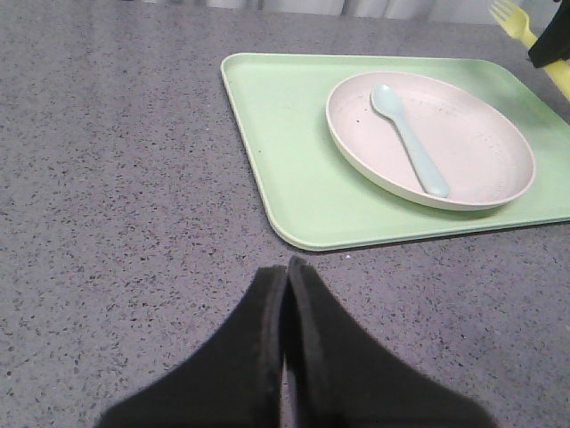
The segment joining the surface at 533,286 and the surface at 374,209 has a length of 13 cm.
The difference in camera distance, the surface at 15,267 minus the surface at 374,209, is -9 cm.
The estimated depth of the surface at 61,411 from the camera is 22 cm.
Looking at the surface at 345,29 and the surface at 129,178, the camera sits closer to the surface at 129,178.
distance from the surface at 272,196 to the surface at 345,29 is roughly 35 cm
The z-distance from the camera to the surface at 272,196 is 35 cm.
